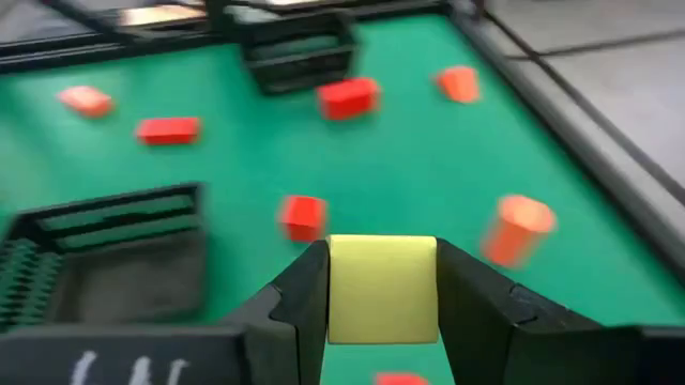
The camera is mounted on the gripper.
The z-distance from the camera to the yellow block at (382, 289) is 9 cm.
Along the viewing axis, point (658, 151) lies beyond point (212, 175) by 115 cm.
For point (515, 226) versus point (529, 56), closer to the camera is point (515, 226).
